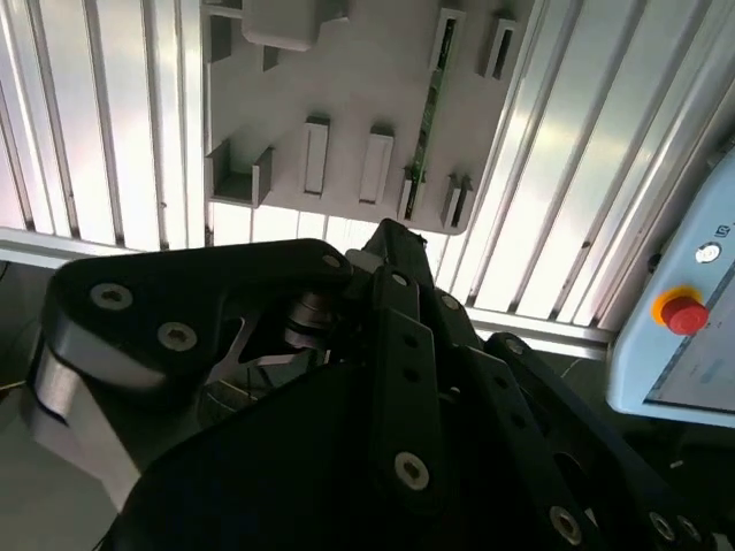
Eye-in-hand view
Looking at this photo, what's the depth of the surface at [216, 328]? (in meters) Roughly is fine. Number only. 0.08
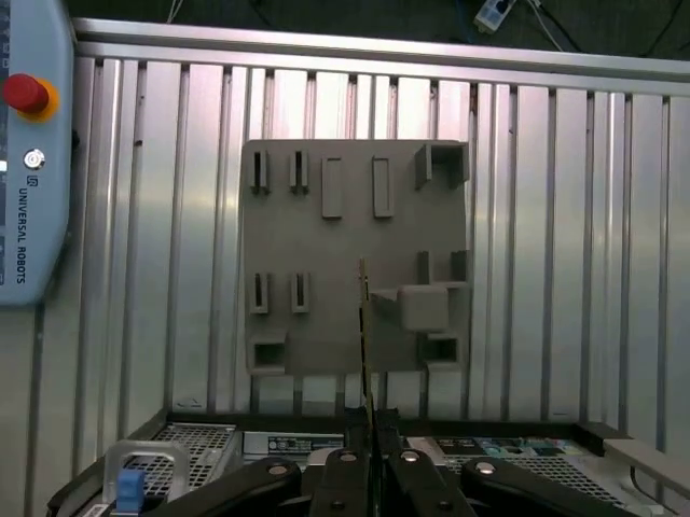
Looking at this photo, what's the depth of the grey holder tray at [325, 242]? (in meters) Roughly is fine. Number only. 0.40
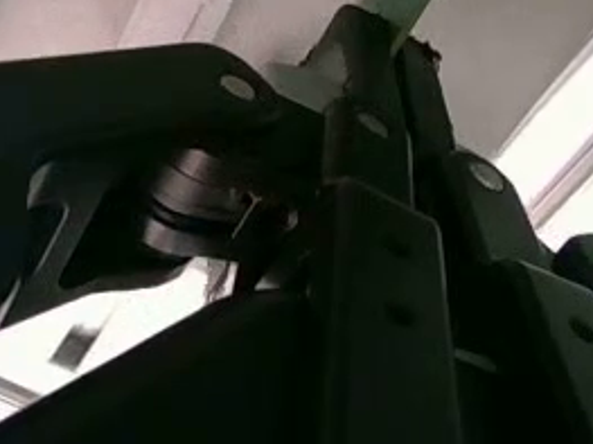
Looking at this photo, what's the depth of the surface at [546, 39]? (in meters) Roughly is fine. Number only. 0.19
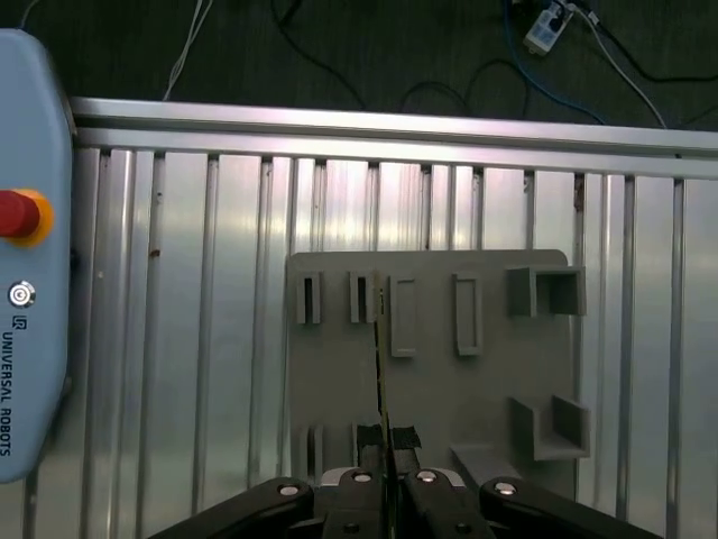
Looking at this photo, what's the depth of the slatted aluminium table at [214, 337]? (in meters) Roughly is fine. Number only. 0.33
